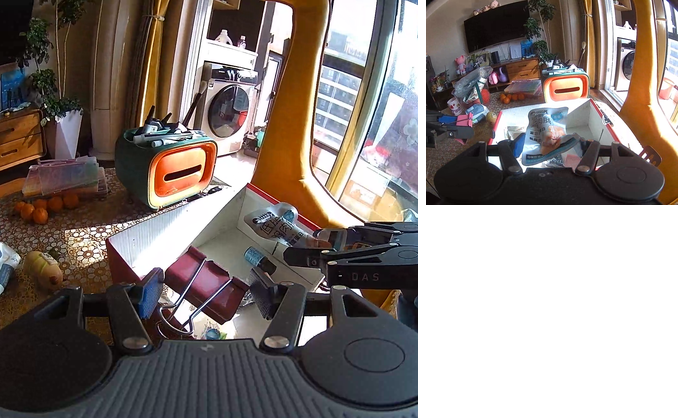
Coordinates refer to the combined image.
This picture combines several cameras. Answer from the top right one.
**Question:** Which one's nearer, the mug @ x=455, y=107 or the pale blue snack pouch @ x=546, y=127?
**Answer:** the pale blue snack pouch

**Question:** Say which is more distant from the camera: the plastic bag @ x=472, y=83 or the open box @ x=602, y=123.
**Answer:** the plastic bag

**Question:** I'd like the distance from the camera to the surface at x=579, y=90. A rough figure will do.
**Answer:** 0.46 meters

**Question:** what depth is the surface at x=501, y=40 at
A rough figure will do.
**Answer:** 1.61 meters

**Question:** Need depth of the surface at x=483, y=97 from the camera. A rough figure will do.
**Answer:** 0.57 meters

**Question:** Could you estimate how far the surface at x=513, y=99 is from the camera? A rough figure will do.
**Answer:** 0.59 meters

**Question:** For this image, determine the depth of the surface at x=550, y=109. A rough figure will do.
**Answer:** 0.16 meters

